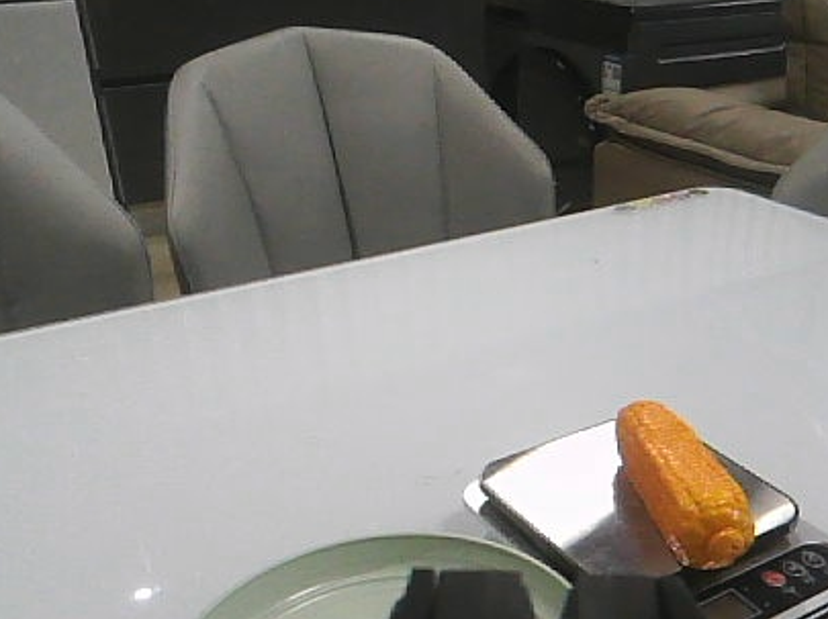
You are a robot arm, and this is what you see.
Operator: I'm wondering whether the corn near (698, 507) is less wide than 2.2 centimeters. Format: JSON
Robot: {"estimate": false}
Operator: Which has the larger depth value, the scale near (561, 493) or the corn near (698, 507)? Format: JSON
Robot: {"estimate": "scale"}
